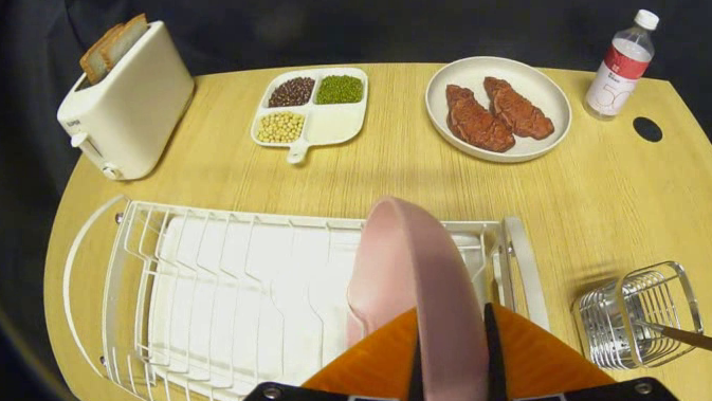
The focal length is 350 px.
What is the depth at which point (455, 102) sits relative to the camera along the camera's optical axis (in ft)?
1.318

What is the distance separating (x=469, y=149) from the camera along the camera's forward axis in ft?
1.175

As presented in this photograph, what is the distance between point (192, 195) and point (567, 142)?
473 mm

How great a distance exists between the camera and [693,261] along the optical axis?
0.246 m

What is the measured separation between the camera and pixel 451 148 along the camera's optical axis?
0.384 m

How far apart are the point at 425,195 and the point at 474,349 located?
269 mm

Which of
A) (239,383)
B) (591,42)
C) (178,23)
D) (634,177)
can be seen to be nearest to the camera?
(239,383)

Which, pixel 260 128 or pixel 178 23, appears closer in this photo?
pixel 260 128

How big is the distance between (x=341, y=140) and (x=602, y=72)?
34.6 centimetres

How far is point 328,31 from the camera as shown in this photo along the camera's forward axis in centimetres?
52.0

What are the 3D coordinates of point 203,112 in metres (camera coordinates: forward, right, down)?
(0.479, -0.241, -0.140)

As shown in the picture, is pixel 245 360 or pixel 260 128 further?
pixel 260 128

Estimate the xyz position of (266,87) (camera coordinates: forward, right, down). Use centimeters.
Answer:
(48.8, -14.4, -18.6)

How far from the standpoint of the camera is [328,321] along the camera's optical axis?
0.297m

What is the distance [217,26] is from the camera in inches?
21.20

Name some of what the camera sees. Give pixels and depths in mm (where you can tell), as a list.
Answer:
- light wooden table (616, 195): 314 mm
- round pink plate (413, 280)
- white toaster (126, 101)
- dark-handled spoon (705, 343): 120 mm
- small wire basket (637, 310)
- plastic bottle (622, 68): 293 mm

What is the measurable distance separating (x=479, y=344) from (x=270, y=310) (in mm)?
251

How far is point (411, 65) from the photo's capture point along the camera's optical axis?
1.583 feet
